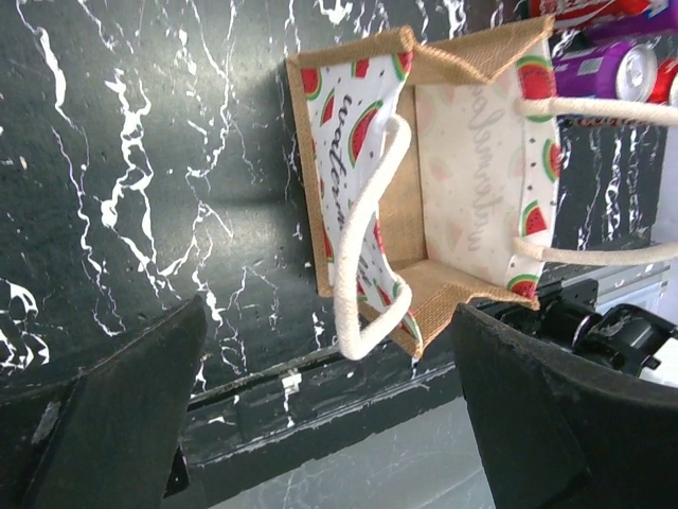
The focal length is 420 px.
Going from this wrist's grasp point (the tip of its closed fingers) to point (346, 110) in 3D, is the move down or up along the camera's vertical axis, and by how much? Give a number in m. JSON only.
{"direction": "up", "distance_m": 0.122}

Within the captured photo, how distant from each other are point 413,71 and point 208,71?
0.526 feet

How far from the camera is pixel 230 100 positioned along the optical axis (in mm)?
339

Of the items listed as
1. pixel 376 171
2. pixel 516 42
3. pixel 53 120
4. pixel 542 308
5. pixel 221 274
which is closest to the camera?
pixel 376 171

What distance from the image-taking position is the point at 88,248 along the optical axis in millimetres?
322

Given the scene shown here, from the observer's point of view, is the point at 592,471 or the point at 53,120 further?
the point at 53,120

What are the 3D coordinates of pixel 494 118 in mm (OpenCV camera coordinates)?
(133, -114, 337)

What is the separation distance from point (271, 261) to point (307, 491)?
289mm

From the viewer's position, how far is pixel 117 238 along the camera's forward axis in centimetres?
32.8

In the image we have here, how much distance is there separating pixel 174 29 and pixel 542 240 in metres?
0.327

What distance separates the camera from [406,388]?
50.6 cm

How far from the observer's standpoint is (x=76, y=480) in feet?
0.250

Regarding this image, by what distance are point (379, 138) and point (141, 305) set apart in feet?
0.798

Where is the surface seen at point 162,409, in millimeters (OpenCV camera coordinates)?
(-46, 42, 113)

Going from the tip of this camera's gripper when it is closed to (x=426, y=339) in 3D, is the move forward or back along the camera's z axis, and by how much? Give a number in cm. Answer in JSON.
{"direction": "forward", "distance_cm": 14.3}

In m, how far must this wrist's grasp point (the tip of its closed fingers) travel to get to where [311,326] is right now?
0.284

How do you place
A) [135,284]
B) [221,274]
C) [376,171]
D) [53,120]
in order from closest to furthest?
[376,171]
[53,120]
[135,284]
[221,274]

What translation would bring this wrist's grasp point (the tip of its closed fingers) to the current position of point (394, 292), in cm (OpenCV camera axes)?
(4.4, 0.4, 12.8)

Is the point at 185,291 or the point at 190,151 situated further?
the point at 185,291

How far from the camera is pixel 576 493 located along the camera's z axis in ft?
0.242

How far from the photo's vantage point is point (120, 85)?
0.995ft

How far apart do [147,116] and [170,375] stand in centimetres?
26.2

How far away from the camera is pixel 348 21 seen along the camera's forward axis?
36.4 centimetres

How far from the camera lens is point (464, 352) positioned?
13.3cm

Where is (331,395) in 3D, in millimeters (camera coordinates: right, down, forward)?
(0, 154, 465)

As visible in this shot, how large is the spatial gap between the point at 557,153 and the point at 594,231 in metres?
0.366

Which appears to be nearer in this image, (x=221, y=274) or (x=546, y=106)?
(x=546, y=106)
